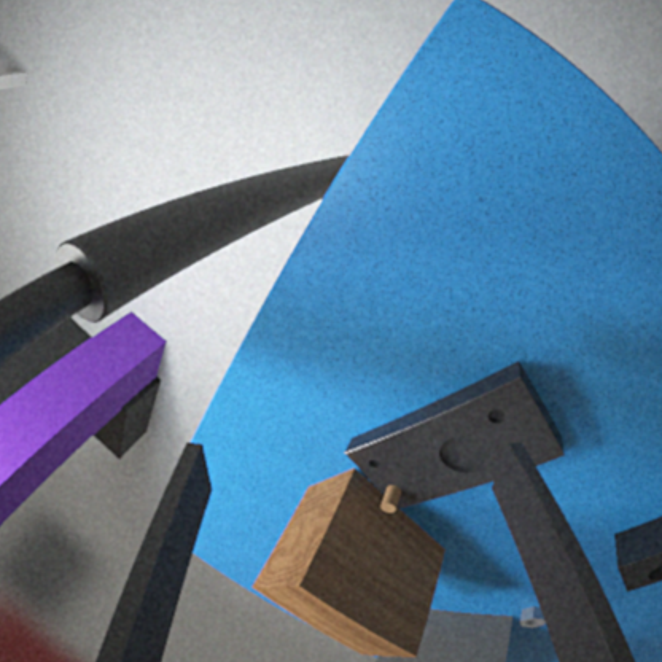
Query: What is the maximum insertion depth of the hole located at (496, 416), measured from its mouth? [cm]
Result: 0.5
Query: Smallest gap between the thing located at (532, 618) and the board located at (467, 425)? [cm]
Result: 27.5
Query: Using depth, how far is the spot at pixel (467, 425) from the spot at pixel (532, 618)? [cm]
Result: 34.3
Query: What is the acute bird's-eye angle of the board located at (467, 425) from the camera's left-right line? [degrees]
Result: 43
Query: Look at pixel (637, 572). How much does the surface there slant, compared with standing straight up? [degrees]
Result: 90
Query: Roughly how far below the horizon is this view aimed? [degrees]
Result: 54
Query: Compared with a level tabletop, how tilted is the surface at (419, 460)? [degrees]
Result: 0
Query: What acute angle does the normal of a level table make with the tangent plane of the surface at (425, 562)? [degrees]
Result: 0
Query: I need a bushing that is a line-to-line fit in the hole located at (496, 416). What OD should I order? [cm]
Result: 1.2
